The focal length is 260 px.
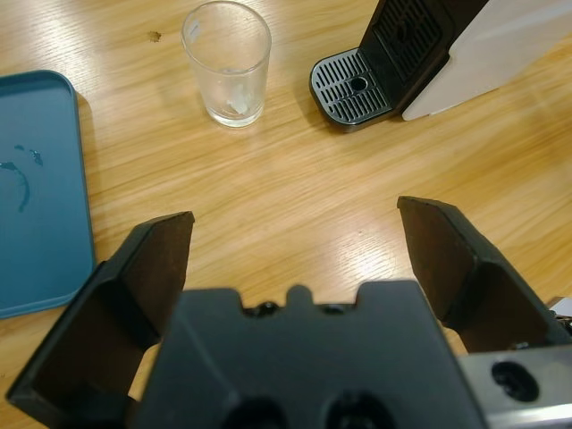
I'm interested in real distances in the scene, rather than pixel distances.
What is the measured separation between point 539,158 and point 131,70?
51.1 centimetres

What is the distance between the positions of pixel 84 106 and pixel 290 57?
231 mm

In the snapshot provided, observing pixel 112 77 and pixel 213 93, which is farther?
pixel 112 77

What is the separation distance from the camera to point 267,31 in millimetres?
222

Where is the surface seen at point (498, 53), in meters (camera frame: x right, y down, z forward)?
(0.191, -0.165, 0.239)

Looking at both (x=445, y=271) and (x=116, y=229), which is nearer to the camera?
(x=445, y=271)

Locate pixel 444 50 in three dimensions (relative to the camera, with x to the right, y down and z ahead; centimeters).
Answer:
(12.5, -14.8, 21.4)

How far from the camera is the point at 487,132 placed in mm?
340

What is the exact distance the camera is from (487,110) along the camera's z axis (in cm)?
34.6

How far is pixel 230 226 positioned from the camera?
27.4cm

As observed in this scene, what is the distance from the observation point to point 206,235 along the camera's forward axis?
26.9cm

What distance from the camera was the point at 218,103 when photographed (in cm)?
25.1

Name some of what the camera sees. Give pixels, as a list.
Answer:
- glass (227, 62)

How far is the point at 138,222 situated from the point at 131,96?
0.138 metres

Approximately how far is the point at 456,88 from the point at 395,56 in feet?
0.262

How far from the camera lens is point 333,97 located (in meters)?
0.286

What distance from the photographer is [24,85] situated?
26.3cm
